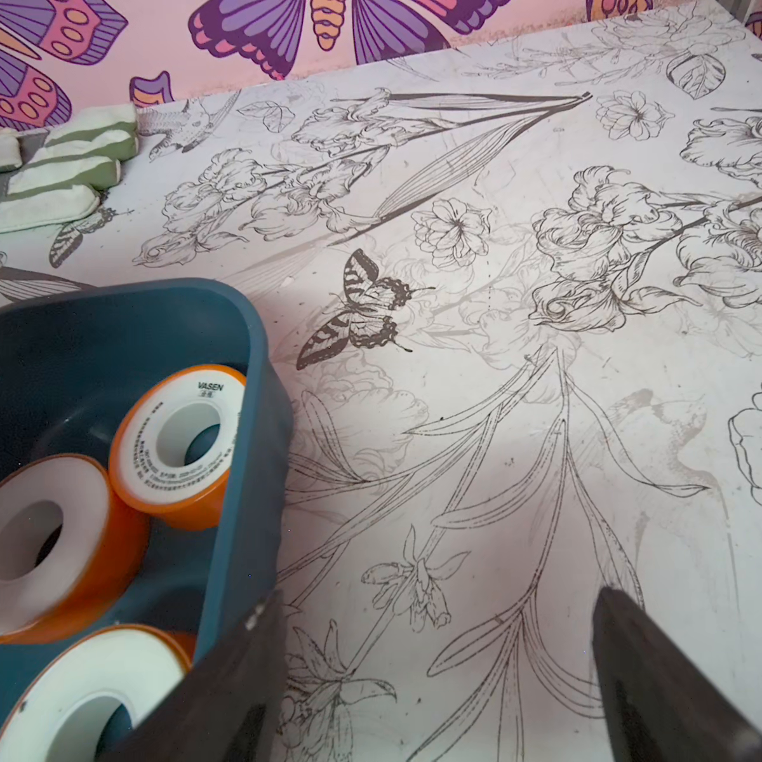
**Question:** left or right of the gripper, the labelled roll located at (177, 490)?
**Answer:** left

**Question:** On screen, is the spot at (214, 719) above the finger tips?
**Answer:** no

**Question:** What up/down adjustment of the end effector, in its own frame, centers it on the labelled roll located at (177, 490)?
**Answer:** down by 37 mm

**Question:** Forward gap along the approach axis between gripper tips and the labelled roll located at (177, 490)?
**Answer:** 81 mm

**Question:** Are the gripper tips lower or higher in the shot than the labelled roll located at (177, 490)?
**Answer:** lower

